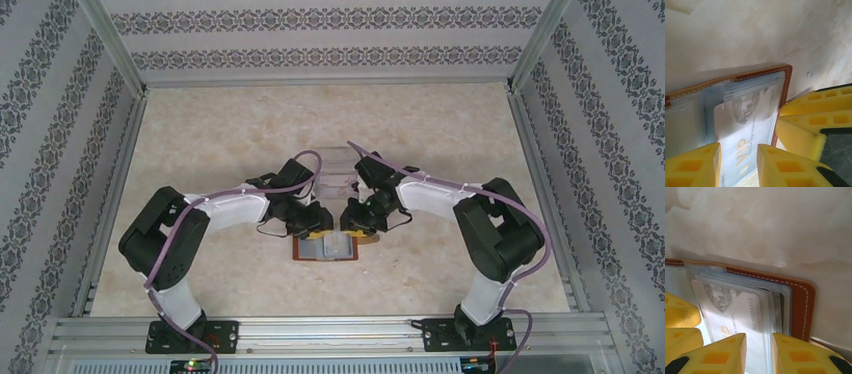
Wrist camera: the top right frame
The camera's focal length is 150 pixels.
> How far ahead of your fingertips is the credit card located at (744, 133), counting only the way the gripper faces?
1.6 centimeters
